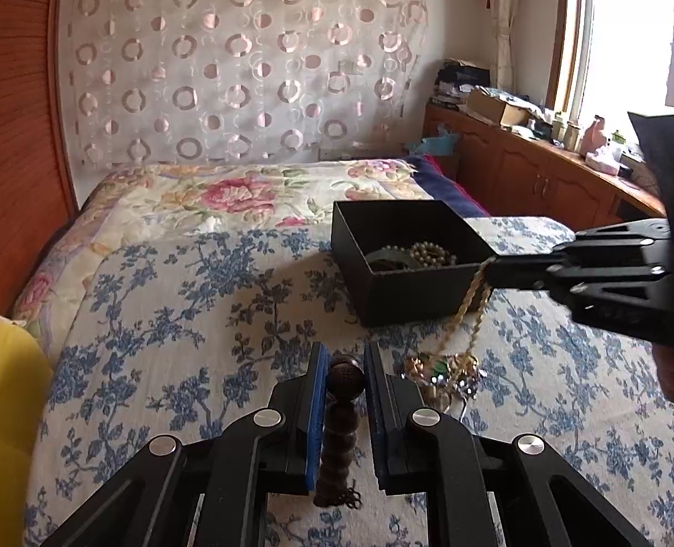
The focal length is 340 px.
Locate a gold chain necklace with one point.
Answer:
(469,312)

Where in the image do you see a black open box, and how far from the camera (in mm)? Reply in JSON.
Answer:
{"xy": [405, 278], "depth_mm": 260}

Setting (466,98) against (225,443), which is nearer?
(225,443)

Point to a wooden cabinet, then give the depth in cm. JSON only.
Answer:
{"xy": [530, 167], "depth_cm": 144.3}

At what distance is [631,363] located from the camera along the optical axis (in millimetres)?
249

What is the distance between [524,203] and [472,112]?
69.1cm

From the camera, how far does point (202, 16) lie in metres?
1.442

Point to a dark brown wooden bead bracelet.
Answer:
(341, 423)

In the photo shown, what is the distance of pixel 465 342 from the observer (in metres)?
0.278

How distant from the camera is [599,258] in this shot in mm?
174

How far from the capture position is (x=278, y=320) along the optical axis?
0.287 metres

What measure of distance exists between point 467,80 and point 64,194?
7.570ft

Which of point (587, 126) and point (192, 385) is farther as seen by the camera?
point (587, 126)

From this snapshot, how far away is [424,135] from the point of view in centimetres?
225.5

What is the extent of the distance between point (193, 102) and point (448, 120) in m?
1.609

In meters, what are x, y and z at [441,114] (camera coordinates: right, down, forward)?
(0.693, -1.068, 2.036)

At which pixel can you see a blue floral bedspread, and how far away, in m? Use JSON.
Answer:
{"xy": [214, 312], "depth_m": 0.289}

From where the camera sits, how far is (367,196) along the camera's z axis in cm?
124.6

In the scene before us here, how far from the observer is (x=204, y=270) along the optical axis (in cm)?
33.5

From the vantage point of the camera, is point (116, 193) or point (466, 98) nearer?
point (116, 193)

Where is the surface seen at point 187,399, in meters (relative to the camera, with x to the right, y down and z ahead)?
(-0.106, 0.090, 0.214)

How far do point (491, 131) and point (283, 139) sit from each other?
4.164 ft
